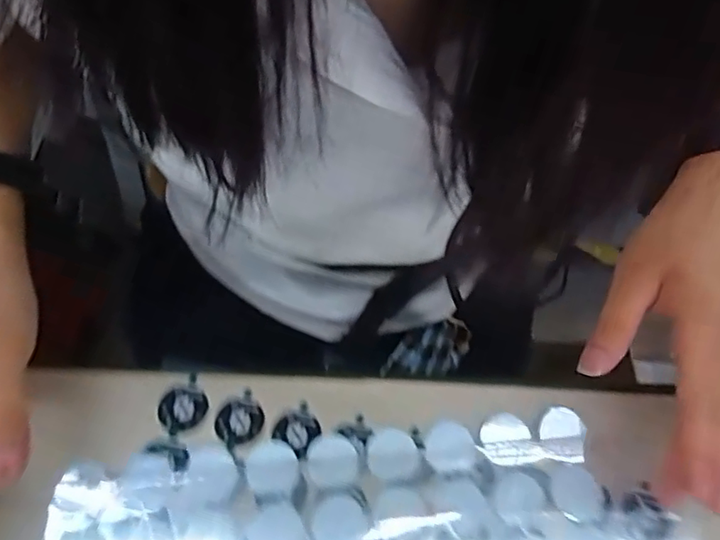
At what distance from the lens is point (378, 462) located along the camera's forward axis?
0.900 ft

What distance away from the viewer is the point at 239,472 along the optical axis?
0.267 meters

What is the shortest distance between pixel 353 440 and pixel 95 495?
0.121 meters

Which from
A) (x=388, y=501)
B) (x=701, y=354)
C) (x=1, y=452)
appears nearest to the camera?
(x=1, y=452)

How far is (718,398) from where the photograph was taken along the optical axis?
24.1 centimetres

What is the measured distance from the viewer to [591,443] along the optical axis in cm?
28.3

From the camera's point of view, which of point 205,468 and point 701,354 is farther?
point 205,468

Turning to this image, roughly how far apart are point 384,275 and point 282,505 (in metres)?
0.147

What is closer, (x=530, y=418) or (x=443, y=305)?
(x=530, y=418)

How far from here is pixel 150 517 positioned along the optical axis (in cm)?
25.5

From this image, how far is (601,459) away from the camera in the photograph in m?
0.282

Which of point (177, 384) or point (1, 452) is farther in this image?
point (177, 384)

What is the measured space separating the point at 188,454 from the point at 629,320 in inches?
8.59

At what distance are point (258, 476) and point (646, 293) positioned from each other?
7.92 inches

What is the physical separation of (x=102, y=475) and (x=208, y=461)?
1.86 inches

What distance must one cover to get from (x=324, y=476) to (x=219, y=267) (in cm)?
18.1

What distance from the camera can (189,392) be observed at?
283mm

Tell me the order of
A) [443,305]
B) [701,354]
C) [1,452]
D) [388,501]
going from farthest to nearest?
[443,305] → [388,501] → [701,354] → [1,452]

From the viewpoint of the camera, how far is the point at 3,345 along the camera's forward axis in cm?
23.0

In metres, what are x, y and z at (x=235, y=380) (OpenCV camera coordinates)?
(-0.064, 0.057, 0.287)

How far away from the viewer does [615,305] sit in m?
0.265

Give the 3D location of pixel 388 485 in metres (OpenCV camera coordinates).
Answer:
(0.014, 0.104, 0.270)

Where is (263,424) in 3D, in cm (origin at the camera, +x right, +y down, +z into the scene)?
(-4.8, 7.7, 27.8)
